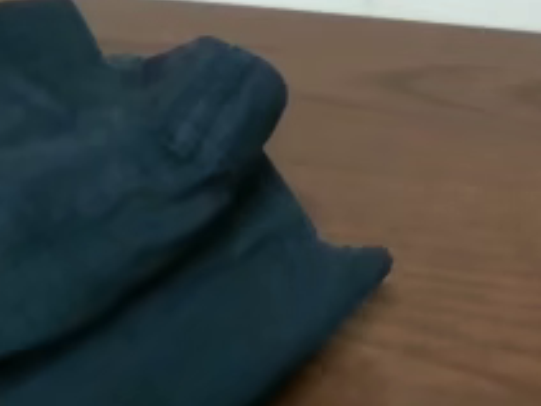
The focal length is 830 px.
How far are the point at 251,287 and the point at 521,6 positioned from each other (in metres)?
0.367

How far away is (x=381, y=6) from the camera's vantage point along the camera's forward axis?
0.607 meters

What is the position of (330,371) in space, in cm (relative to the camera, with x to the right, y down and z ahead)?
(2.5, 6.6, 32.9)

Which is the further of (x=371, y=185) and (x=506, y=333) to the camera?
(x=371, y=185)

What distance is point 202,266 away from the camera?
32.2cm

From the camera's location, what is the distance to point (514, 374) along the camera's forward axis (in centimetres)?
32.3

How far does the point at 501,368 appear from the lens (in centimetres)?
32.6

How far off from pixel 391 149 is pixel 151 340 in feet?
0.704

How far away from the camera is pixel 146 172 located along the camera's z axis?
29.8 centimetres

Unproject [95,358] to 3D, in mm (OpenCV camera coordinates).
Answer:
(-53, 48, 275)

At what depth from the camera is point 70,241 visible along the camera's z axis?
27.8 cm

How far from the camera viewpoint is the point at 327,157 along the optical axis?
17.92 inches

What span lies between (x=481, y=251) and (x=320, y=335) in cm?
11.0

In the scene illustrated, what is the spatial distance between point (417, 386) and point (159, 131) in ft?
0.450

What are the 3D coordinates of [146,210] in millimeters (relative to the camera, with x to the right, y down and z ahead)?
(-41, 2, 294)

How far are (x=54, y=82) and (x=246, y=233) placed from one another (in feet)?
0.390

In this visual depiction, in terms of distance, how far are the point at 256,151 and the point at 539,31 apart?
1.152 ft

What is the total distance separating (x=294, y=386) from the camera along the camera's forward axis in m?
0.324

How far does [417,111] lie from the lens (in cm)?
49.3
